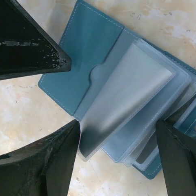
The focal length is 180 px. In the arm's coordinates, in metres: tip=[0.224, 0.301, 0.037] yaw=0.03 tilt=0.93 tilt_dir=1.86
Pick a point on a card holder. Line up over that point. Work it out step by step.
Card holder: pixel (85, 45)
Going straight down, the gripper lands at: (118, 123)
Error right in the picture: about -0.041 m
Error up in the picture: about 0.075 m
Picture right, in the arm's axes = (cos(yaw), sin(yaw)) = (cos(0.03), sin(0.03)) = (1.000, 0.030)
Picture up, in the arm's axes = (-sin(yaw), cos(yaw)) = (-0.030, 1.000)
Move = error right * picture right + error up * picture up = -0.041 * (1.000, 0.030) + 0.075 * (-0.030, 1.000) = (-0.043, 0.074) m
Goal = tip + move = (0.224, 0.301) + (-0.043, 0.074) = (0.181, 0.375) m
Distance to move = sqrt((-0.043)^2 + 0.074^2) = 0.086 m
Lined up before the move (within 0.02 m)? 0.086 >= 0.02, so no
